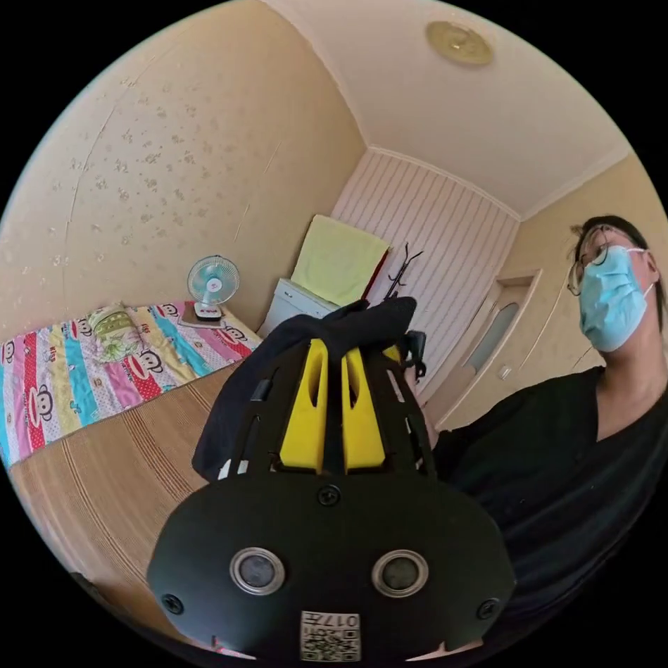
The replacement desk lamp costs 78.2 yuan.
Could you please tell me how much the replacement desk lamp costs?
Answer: The replacement desk lamp costs 78.2 yuan.
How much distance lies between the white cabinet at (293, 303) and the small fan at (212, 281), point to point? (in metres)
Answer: ~1.42 meters
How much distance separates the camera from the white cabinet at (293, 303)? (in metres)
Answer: Looks like 2.73 meters.
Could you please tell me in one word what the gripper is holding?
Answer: Cloth
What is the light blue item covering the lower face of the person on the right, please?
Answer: A face mask
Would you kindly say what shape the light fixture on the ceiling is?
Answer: Round
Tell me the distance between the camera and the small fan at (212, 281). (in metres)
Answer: 1.36 meters from the camera.
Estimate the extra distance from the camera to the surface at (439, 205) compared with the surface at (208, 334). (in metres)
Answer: By about 0.91 meters.
